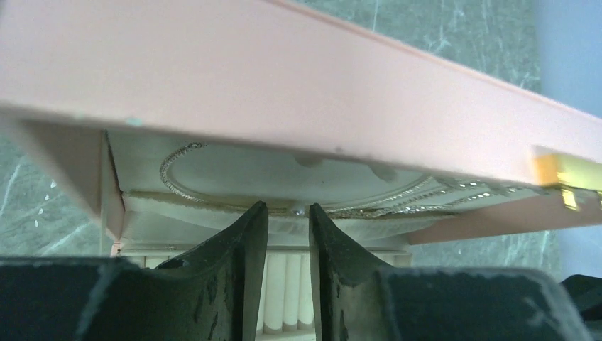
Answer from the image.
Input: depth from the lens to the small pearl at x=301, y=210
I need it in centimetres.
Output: Around 18 centimetres.
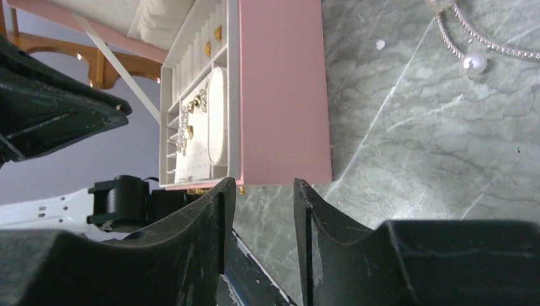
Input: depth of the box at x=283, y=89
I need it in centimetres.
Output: Around 20 centimetres.
